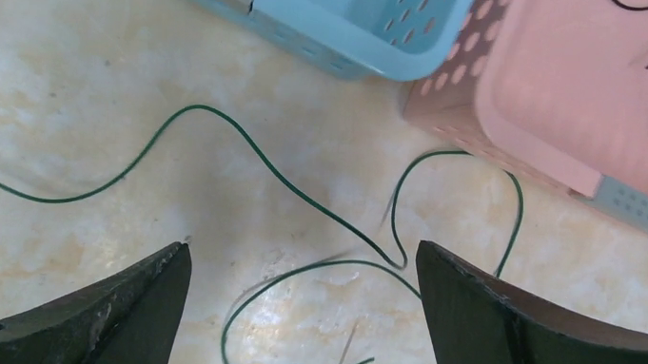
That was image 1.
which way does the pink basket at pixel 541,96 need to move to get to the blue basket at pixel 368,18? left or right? left
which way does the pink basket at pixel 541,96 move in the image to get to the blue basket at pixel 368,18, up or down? up
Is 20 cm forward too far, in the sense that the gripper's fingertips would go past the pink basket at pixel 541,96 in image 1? yep
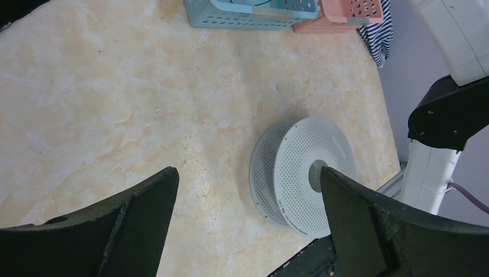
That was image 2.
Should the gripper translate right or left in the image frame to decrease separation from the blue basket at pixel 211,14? left
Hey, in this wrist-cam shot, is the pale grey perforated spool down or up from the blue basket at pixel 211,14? down
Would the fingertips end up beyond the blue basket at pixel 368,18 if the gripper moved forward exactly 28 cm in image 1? yep
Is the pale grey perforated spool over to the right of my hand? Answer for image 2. yep
